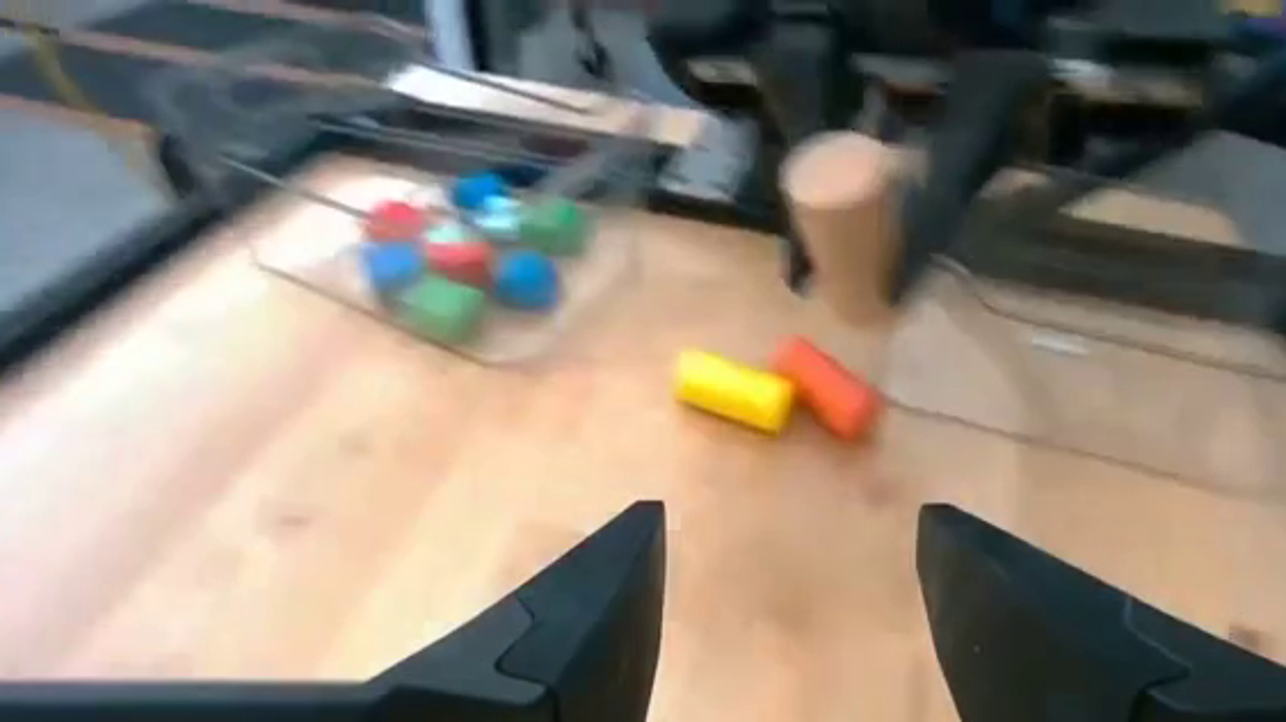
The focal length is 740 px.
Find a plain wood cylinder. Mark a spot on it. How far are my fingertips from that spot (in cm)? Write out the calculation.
Where the fingertips would meet: pixel (792, 547), depth ≈ 11.0 cm
Plain wood cylinder: pixel (837, 174), depth ≈ 21.5 cm
Ahead = object depth − fingertip depth = 21.5 − 11.0 = 10.5 cm
Right of the fingertips ≈ 2.3 cm
Down from the fingertips ≈ -9.0 cm
Straight-line distance = √(ahead² + right² + down²) = √(10.5² + 2.3² + (-9.0)²) = 14.0 cm
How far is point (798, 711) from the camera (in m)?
0.299
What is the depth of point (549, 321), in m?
0.461
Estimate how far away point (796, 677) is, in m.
0.309
